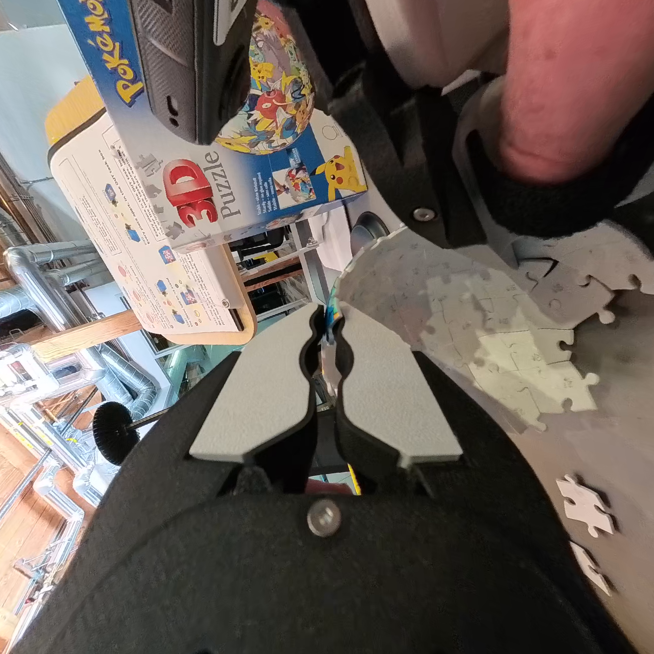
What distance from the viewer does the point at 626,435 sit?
136 mm

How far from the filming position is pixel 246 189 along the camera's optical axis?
241mm

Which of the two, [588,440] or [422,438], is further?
[588,440]

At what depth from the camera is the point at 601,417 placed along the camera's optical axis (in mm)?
145

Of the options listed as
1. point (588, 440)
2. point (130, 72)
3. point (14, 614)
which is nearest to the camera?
point (588, 440)

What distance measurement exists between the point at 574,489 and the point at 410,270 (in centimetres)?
17.3

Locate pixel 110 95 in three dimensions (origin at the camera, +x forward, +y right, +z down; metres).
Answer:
(0.204, -0.161, -0.172)

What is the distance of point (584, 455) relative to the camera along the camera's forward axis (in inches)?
6.36

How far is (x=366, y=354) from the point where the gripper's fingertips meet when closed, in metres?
0.055

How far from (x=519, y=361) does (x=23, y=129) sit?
17.199 ft

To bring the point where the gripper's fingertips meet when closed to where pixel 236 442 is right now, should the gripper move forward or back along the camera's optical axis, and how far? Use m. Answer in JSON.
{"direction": "back", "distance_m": 0.077}

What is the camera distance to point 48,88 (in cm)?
314.5

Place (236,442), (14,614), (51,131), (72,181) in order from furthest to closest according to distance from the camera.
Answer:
(14,614)
(72,181)
(51,131)
(236,442)

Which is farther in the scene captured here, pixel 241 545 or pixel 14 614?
pixel 14 614

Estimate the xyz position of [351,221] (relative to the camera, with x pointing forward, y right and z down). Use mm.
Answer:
(338, 30, -130)

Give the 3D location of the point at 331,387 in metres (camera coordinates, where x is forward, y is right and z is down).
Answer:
(0.146, 0.003, 0.032)

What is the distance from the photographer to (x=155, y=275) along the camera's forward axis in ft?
1.345

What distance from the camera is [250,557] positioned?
44 millimetres

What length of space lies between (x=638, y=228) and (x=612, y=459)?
0.122m

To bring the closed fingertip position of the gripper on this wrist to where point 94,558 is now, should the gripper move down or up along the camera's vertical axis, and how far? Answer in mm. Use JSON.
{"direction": "down", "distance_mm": 50}

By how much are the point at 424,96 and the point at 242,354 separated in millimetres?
85

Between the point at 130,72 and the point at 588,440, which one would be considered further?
the point at 130,72

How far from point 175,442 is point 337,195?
256 mm

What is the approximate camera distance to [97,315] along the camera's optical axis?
11.519 ft

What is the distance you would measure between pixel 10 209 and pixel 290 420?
187.85 inches

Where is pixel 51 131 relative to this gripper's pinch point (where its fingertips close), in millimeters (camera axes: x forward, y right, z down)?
(209, -352, -239)

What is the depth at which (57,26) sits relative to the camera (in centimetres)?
305.1
